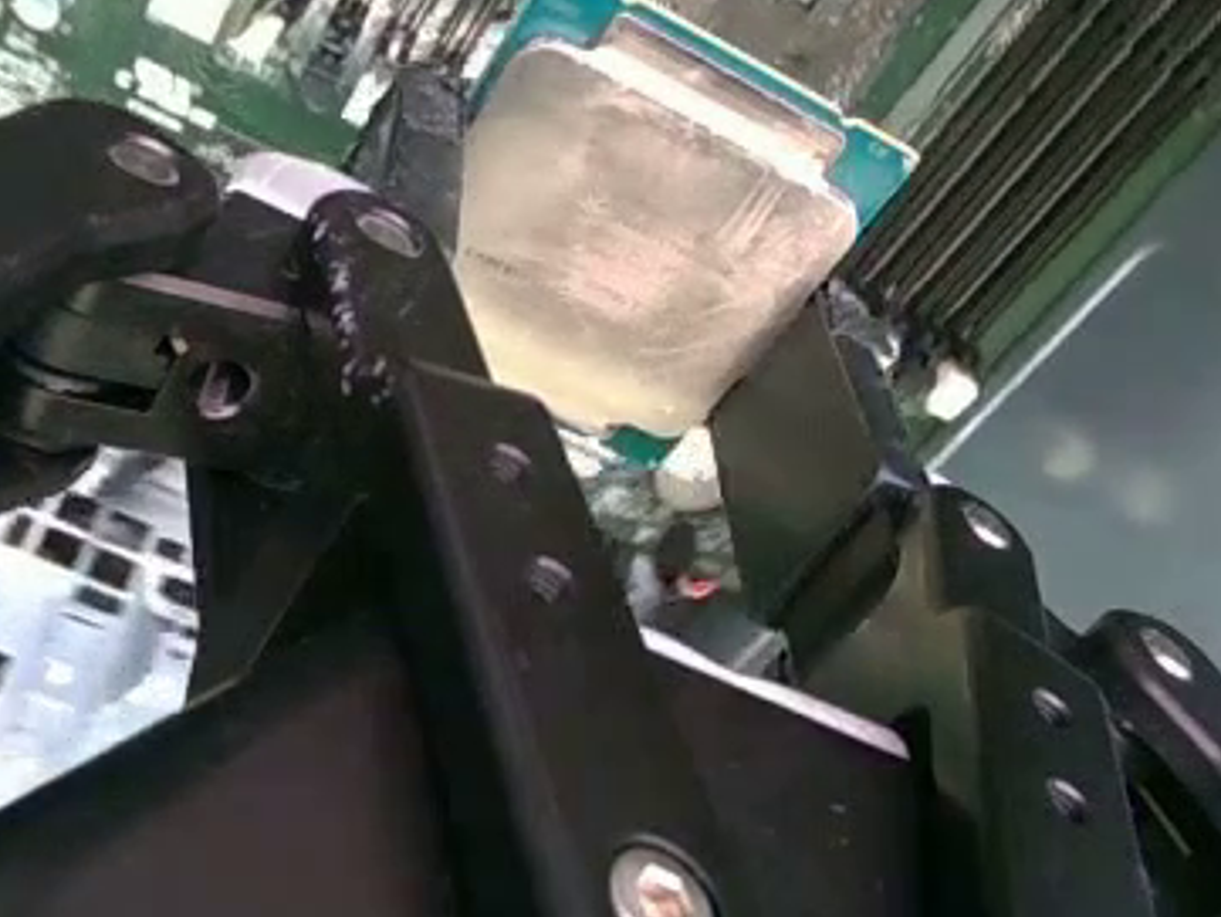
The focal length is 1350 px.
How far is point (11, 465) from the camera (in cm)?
9.7
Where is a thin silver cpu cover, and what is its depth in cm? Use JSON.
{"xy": [654, 214], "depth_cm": 14.2}
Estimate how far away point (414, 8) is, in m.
0.251
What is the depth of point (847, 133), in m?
0.142
